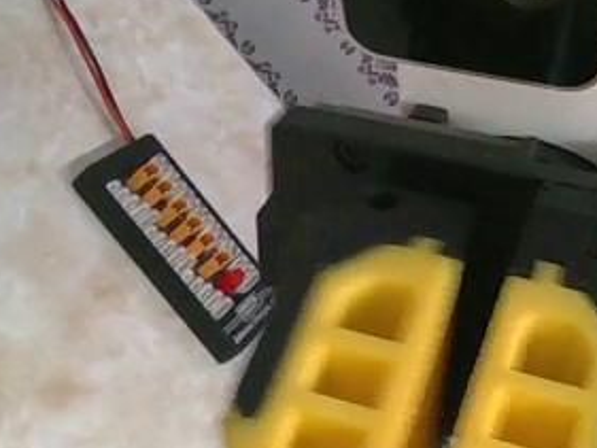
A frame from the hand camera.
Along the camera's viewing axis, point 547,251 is 5.0 inches out.
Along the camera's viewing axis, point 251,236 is 23.2 inches out.
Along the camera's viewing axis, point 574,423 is 4.4 inches out.
